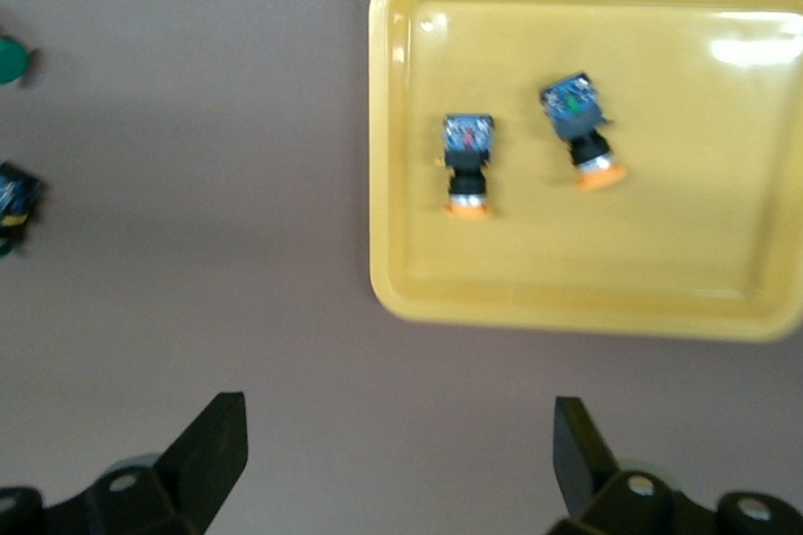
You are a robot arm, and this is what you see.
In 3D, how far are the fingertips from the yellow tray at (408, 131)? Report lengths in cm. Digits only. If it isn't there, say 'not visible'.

27.9

